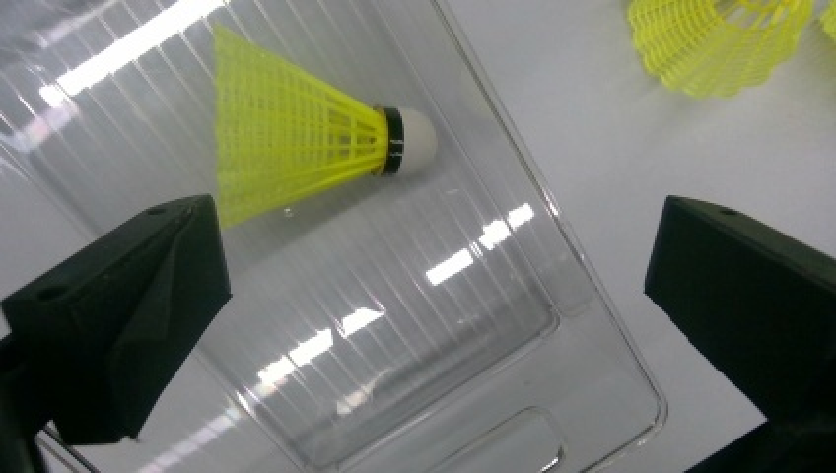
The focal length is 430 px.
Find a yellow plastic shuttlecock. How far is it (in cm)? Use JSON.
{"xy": [302, 138], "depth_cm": 13.9}
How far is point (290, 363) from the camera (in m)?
0.20
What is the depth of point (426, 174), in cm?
19.0
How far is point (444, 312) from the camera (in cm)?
20.7
